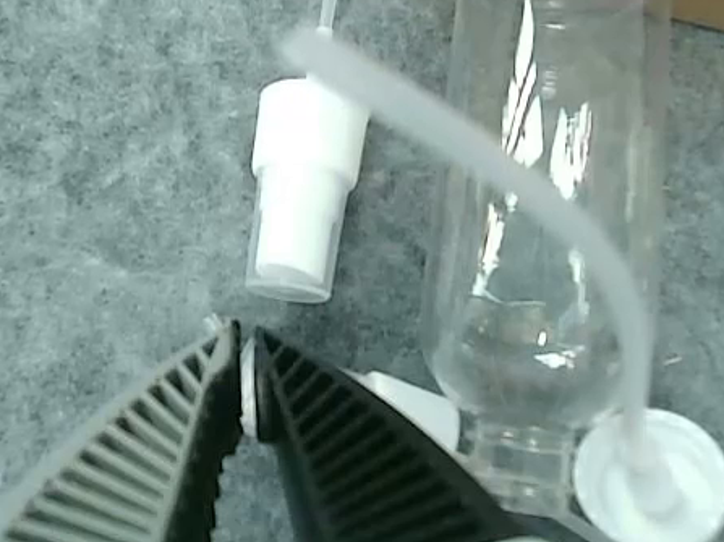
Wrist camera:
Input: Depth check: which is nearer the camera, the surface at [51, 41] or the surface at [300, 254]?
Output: the surface at [300, 254]
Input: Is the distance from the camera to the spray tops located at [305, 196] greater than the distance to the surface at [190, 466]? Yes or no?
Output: yes
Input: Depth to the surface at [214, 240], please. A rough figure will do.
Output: ~6 in
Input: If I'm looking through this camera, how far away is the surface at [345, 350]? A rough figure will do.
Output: ~6 in
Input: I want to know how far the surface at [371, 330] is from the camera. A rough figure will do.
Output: ~6 in
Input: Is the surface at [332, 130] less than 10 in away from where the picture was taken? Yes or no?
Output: yes
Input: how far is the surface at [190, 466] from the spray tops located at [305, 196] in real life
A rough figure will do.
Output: ~3 in
